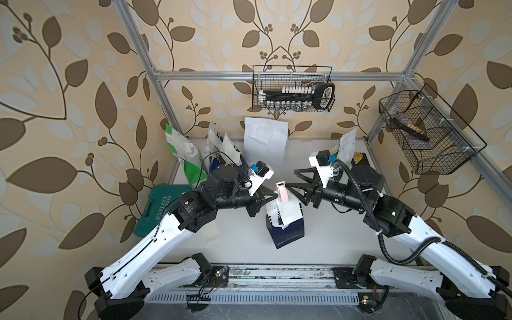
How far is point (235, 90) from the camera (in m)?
1.013
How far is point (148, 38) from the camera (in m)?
0.837
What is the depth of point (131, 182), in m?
0.807
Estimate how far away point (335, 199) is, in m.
0.500
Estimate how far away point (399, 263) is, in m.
0.410
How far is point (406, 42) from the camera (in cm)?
83.1
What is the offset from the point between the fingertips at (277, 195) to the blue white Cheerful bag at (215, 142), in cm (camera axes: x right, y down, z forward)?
-27.0, -18.8, 31.3
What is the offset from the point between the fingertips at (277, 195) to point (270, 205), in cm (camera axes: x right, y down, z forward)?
-2.3, 3.2, 0.9
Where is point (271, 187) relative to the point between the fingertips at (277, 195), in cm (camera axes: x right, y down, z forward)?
-2.0, -2.9, -2.0
